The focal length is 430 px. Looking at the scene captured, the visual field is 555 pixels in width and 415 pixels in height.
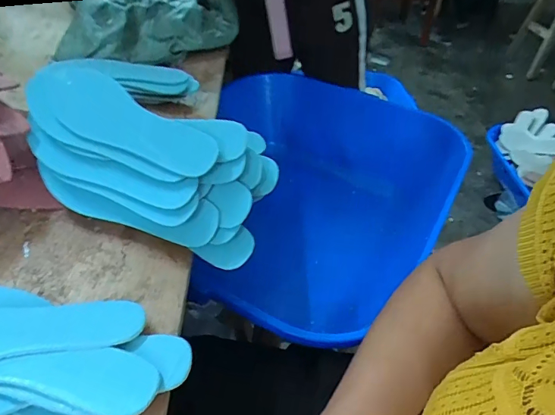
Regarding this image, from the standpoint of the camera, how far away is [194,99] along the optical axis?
665mm

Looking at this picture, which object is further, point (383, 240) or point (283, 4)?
point (383, 240)

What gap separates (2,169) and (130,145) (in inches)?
5.21

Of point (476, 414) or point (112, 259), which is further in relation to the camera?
point (112, 259)

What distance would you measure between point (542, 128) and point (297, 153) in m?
1.220

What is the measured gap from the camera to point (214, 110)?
2.158 feet

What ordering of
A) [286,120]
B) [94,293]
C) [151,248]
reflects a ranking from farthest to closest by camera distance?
[286,120], [151,248], [94,293]

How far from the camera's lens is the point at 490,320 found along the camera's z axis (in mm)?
338

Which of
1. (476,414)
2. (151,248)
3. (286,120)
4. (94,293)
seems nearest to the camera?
(476,414)

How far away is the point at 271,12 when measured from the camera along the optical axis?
745 mm

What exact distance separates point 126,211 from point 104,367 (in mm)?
165

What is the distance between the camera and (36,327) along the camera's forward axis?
0.340 meters

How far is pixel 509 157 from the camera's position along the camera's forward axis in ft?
5.372

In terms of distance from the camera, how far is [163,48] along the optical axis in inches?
29.42

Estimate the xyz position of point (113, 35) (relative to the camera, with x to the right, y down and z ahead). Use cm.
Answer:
(-28.7, -30.1, 74.4)

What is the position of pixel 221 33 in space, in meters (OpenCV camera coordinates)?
(-0.104, -0.324, 0.794)

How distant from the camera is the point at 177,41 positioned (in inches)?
30.62

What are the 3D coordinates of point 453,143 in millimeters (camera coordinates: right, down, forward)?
(418, -152, 1009)

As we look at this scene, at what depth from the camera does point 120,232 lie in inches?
17.91

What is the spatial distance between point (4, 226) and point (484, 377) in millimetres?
469

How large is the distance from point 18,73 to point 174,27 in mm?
281

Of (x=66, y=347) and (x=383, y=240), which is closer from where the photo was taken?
(x=66, y=347)

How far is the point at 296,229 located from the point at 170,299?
719 mm
